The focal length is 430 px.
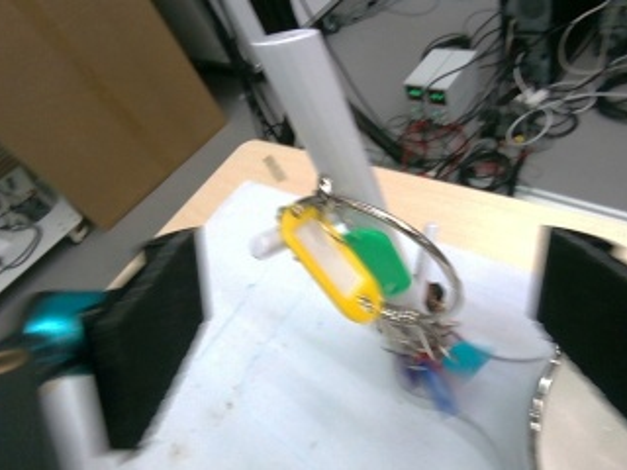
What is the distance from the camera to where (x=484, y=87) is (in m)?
1.451

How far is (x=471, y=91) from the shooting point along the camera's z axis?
4.605 ft

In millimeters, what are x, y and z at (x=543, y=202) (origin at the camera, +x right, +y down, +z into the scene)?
(610, -86, 1107)

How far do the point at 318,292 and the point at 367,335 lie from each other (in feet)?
0.220

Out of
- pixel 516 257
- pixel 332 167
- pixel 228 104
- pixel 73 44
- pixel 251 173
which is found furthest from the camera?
pixel 228 104

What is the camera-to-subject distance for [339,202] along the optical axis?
0.485ft

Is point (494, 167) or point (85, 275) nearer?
point (494, 167)

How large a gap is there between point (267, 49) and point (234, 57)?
1096mm

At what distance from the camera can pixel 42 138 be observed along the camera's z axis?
147.5 cm

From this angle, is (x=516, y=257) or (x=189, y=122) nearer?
(x=516, y=257)

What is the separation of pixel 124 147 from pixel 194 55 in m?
0.741

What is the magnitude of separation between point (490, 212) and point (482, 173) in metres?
0.898

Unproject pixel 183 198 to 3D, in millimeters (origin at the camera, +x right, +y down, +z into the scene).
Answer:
(-515, -144, 1701)

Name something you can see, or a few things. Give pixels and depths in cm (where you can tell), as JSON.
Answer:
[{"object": "green tag", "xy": [381, 257], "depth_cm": 15.1}, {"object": "metal key ring", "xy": [400, 235]}, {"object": "yellow tag", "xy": [332, 259], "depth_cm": 14.4}]

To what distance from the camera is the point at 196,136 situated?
6.132 feet

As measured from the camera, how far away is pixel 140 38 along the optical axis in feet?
5.173

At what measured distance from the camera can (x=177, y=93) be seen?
5.727 ft

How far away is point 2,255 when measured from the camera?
1.760 m
